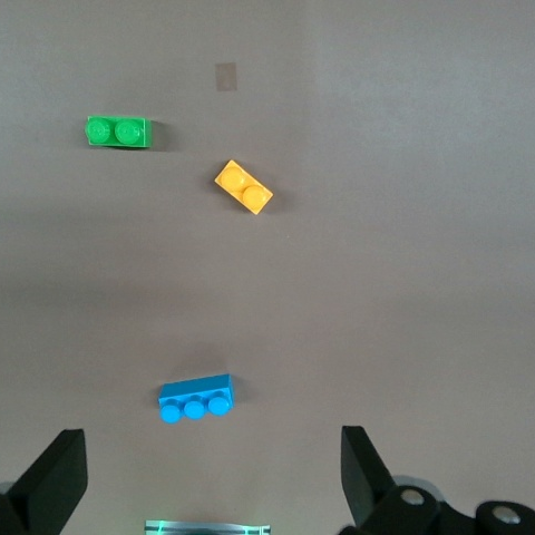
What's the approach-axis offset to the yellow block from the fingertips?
33.4 cm
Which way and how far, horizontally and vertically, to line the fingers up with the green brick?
Left: 14.0 cm / up: 18.7 cm
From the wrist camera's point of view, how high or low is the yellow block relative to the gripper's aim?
Up: 13.8 cm
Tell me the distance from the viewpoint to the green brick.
46.3 cm
